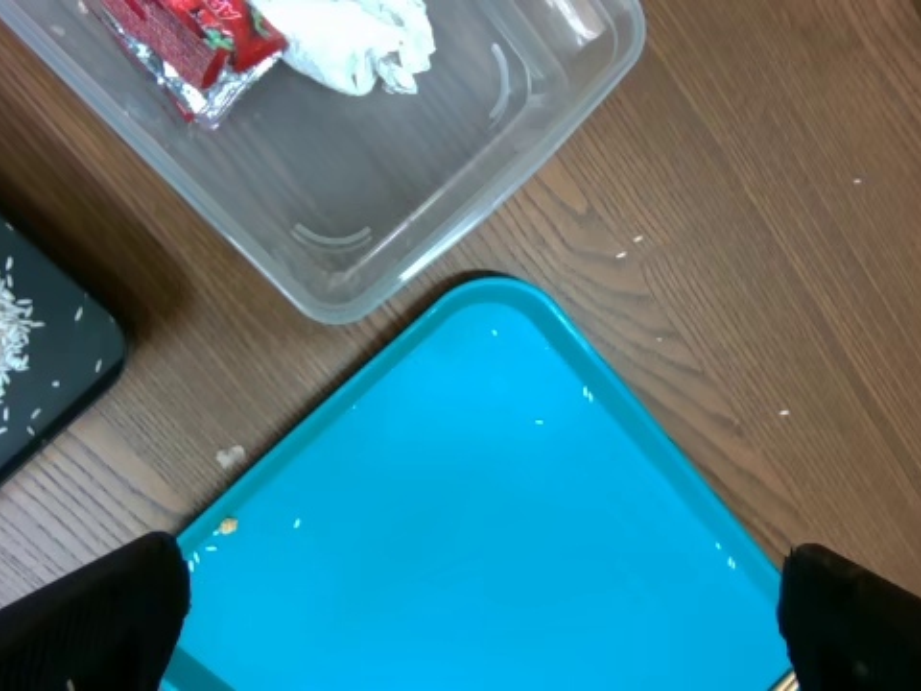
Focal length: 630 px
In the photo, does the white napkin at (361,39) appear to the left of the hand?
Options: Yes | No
Yes
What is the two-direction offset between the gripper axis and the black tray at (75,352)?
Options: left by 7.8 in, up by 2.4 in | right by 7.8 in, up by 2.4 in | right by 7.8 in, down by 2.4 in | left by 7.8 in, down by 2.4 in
left by 7.8 in, down by 2.4 in
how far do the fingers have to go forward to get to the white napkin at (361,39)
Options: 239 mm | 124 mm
239 mm
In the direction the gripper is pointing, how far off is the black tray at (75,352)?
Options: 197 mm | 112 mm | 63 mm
197 mm
